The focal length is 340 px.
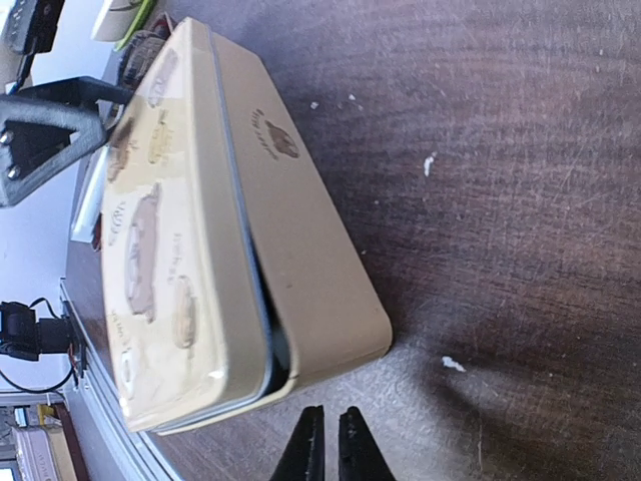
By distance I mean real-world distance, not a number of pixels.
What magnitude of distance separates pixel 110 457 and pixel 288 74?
50.9 cm

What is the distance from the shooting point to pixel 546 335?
0.276ft

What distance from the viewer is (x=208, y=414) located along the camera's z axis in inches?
3.36

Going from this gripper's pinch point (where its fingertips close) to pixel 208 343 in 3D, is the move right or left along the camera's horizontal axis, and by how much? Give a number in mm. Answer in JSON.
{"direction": "left", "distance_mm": 28}

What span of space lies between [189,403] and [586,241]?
0.120 meters

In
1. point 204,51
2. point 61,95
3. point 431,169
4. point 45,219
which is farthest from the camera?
point 45,219

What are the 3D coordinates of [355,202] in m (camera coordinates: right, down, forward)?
(0.012, -0.014, 0.132)

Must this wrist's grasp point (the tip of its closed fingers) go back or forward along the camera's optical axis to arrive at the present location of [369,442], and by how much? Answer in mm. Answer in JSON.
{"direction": "back", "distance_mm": 23}

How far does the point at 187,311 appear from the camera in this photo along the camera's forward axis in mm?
83

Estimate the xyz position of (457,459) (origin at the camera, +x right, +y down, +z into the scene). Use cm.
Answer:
(4.6, 7.7, 9.5)

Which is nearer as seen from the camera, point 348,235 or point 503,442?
point 503,442

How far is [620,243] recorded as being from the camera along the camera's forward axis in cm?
7.2

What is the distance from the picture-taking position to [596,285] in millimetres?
76

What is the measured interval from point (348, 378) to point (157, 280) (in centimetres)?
8.0

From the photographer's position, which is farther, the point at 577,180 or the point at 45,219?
the point at 45,219

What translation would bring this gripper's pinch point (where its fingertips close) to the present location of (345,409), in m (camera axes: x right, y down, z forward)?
(0.006, 0.015, 0.034)

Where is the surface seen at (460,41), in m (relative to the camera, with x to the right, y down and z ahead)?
(0.051, -0.075, 0.108)

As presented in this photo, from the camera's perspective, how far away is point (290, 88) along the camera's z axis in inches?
6.43

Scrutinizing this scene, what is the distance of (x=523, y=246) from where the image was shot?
92 mm

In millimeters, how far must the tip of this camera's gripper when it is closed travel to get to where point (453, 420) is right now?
43

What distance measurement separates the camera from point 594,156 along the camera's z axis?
0.256ft

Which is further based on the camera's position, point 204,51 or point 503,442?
point 204,51

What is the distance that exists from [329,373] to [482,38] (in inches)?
4.95

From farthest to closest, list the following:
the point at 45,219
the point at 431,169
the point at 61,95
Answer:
the point at 45,219 > the point at 61,95 > the point at 431,169

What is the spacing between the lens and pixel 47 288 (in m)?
0.588

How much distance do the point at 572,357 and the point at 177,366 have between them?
0.115 m

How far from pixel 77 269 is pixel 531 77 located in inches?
24.92
